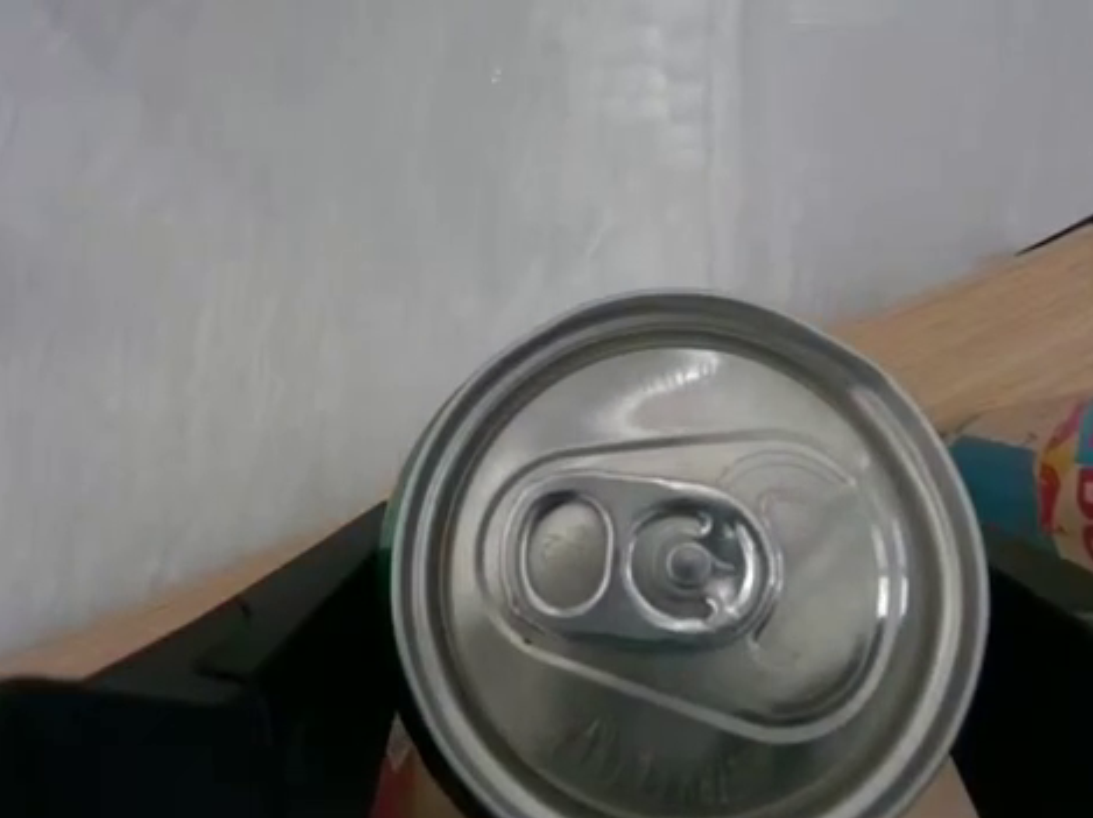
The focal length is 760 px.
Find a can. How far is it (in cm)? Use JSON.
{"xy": [686, 548], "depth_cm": 7.8}
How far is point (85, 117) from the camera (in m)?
0.27
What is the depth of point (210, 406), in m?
0.26
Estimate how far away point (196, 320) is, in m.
0.26
